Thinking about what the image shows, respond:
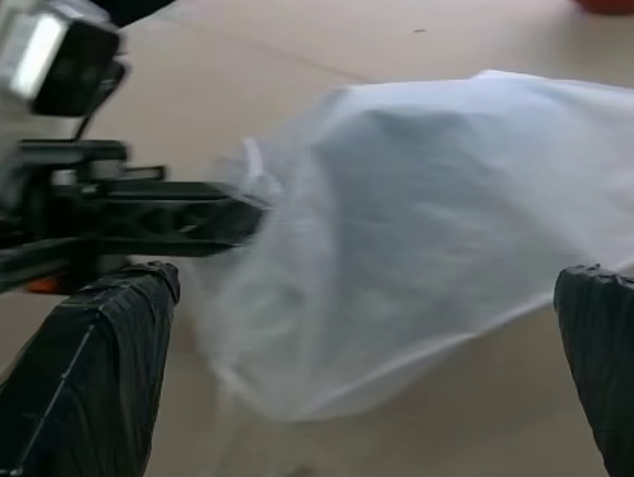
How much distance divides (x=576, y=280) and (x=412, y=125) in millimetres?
97

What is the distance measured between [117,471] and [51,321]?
2.0 centimetres

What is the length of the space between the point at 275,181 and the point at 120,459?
0.469ft

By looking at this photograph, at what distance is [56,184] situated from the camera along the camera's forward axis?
0.226 metres

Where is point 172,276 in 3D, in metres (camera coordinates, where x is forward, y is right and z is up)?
(0.109, -0.026, -0.007)

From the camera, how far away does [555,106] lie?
188 millimetres

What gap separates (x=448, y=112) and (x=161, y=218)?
110mm

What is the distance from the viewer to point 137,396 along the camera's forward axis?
0.081 meters

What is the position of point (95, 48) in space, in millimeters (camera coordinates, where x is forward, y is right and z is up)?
(217, -82, 70)

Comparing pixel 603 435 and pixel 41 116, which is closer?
pixel 603 435

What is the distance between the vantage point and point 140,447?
0.081 m

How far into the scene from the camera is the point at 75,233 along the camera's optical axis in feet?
0.746

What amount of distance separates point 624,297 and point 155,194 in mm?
176

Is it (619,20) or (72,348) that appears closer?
(72,348)

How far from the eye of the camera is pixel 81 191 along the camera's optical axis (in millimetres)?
226

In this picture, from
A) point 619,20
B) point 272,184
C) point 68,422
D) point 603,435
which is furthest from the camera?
point 619,20

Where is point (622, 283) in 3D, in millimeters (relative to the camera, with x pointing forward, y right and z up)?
(84, 43, -6)

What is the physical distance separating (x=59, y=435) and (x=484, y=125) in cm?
15.4

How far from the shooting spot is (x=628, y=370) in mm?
80

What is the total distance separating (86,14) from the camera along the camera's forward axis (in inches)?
8.35

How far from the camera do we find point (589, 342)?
9.1cm

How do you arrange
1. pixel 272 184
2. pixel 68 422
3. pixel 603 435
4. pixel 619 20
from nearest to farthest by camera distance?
pixel 68 422 → pixel 603 435 → pixel 272 184 → pixel 619 20

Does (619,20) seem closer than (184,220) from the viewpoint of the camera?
No
